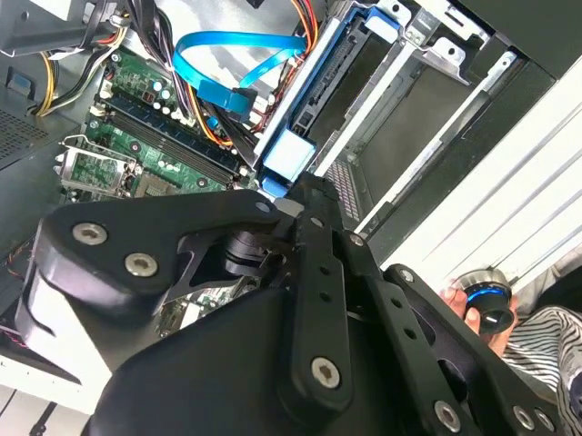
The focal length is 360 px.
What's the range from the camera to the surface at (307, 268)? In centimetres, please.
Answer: About 9.0cm.
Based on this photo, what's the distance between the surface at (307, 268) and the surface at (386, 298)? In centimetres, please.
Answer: Around 2.3cm, point to point.
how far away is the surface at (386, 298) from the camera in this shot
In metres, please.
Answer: Roughly 0.094m.
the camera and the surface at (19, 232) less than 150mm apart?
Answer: No
